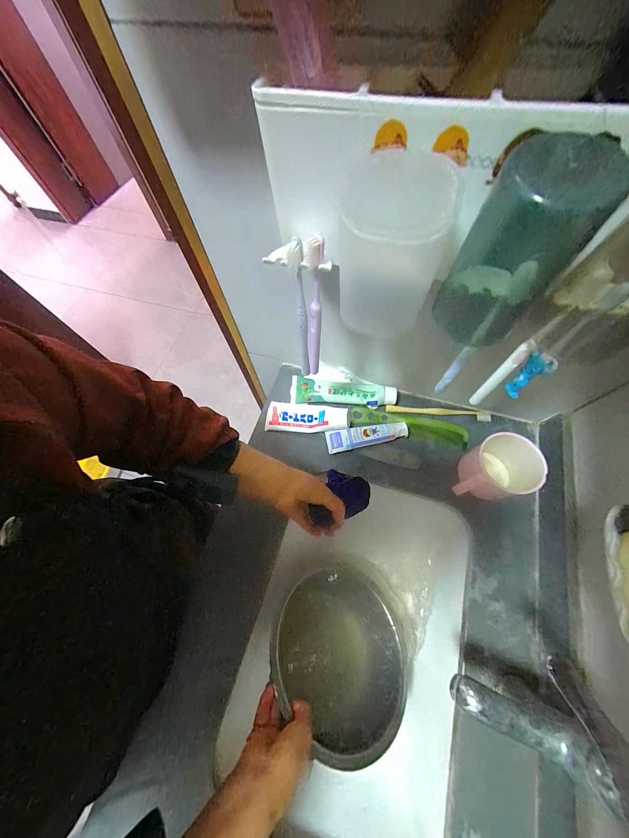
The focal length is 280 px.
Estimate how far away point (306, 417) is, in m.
0.487
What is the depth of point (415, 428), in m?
0.498
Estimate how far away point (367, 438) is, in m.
0.473
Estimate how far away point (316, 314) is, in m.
0.290
